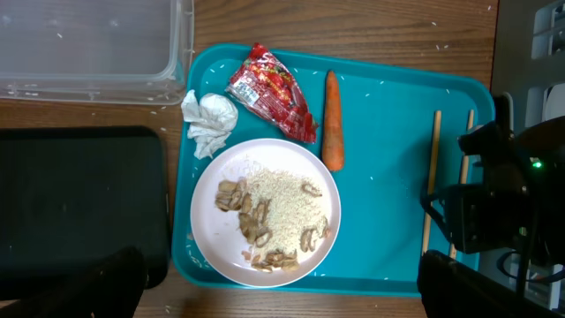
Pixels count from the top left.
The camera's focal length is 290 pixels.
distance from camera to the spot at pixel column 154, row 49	0.355 meters.
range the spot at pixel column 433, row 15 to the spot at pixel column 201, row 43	0.320 meters.
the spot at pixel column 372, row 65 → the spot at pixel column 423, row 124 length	0.110 meters.
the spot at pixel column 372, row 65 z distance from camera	0.371 meters.
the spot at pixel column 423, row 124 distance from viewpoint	0.395 meters.
